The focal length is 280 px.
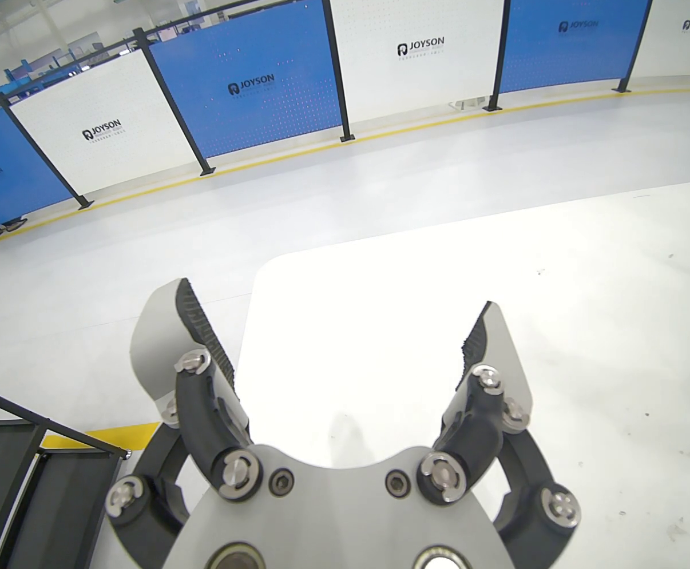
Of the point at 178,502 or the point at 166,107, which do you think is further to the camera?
the point at 166,107

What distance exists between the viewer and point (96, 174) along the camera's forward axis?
251.4cm

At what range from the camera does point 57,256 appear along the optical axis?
6.663 feet

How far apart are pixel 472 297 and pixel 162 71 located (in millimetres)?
3071

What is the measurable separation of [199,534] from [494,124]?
3147mm

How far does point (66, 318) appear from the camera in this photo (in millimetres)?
1477

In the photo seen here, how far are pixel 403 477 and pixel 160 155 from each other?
334.4 cm

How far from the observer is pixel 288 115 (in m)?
2.596

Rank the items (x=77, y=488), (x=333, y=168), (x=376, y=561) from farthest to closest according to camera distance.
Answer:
(x=333, y=168) > (x=77, y=488) > (x=376, y=561)

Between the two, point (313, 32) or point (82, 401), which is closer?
point (82, 401)

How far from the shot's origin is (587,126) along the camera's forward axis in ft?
7.219

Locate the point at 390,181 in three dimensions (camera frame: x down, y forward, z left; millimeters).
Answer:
(-744, 2003, -329)

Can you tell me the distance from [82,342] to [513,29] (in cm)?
393.9

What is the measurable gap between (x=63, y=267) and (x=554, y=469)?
2.852 meters

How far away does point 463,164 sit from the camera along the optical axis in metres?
2.021

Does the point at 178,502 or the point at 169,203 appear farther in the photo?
the point at 169,203

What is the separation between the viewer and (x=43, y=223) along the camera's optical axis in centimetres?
259.2

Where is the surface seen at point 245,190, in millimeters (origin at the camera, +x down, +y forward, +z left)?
(-791, 2279, 832)

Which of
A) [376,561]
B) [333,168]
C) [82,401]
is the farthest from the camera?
[333,168]

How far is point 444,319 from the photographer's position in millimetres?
318

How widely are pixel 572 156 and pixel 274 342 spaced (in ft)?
8.203

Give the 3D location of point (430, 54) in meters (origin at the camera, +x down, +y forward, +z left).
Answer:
(-2.046, 2.395, -0.758)

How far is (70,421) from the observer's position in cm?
101.8
